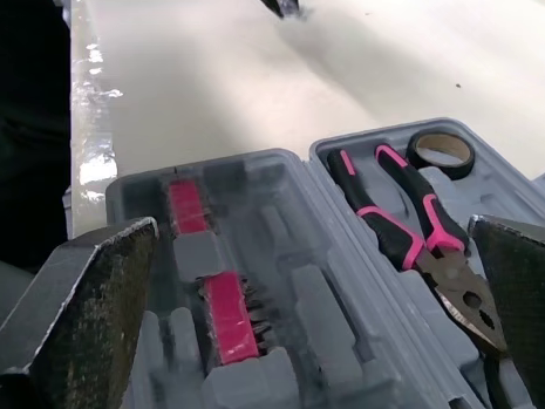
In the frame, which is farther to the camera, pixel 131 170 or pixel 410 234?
pixel 131 170

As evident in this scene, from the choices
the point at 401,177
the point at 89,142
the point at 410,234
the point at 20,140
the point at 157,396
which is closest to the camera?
the point at 157,396

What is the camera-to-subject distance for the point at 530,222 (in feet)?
0.839

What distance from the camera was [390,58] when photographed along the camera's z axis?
0.430 m

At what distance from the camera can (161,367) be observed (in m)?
0.192

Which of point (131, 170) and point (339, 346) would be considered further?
point (131, 170)

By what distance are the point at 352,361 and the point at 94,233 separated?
14.5cm

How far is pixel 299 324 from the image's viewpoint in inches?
8.26

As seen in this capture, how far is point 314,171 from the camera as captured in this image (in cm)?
28.4

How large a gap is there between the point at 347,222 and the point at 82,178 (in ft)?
0.596

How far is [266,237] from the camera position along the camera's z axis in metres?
0.254

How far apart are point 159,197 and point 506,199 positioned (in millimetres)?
208

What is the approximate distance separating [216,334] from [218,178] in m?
0.114

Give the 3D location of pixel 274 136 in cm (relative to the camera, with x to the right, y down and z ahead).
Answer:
(0.1, -5.0, 33.5)

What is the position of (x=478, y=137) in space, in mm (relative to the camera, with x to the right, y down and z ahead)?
(139, -45, 305)

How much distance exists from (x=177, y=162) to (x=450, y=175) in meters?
0.181

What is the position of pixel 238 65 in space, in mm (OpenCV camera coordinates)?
(-32, -130, 421)

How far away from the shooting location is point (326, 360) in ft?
0.640

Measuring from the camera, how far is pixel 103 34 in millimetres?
481

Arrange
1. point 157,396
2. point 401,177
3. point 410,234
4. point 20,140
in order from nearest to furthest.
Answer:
1. point 157,396
2. point 410,234
3. point 401,177
4. point 20,140

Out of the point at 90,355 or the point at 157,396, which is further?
the point at 157,396

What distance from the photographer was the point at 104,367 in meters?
0.070

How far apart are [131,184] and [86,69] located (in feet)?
0.692
